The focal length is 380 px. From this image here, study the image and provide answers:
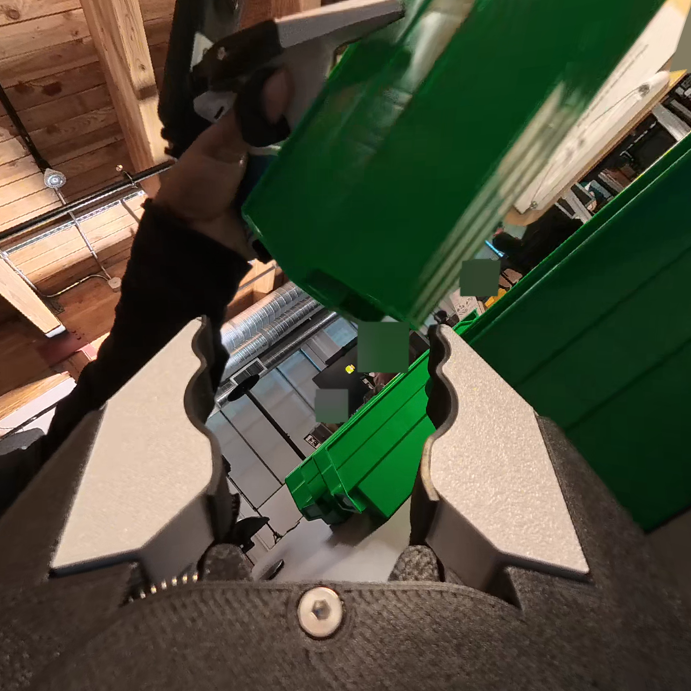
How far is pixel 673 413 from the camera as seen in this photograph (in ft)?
0.489

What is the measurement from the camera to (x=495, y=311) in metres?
0.276

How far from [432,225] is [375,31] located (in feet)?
0.371

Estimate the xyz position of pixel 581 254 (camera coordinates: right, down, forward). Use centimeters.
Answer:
(8.7, -3.4, 14.8)

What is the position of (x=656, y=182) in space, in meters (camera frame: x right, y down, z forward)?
(0.108, -0.057, 0.141)

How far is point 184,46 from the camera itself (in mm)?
258

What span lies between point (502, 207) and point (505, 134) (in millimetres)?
35

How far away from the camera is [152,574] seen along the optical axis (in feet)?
0.195

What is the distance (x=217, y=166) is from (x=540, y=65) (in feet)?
0.610

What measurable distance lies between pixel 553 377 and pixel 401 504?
1.000ft

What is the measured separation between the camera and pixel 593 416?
157mm

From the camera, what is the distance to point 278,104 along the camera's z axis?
0.731 feet

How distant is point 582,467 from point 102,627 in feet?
0.288

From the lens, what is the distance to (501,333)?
0.538 ft

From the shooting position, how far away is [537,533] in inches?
2.62

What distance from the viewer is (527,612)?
0.056 meters

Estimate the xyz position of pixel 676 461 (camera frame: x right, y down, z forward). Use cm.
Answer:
(12.5, 4.4, 15.0)

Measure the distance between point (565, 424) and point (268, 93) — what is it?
232 mm
